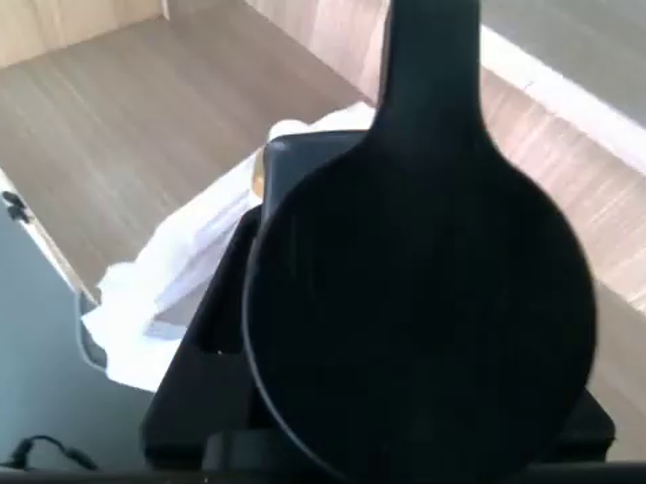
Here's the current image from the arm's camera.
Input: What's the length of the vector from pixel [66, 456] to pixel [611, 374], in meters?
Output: 0.902
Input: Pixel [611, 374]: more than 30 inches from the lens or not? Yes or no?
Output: No.
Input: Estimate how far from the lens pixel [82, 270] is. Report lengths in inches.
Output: 15.8
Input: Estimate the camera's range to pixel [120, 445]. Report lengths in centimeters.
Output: 83.2
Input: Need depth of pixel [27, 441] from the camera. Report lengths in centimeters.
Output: 80.3
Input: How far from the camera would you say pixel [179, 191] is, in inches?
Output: 18.3
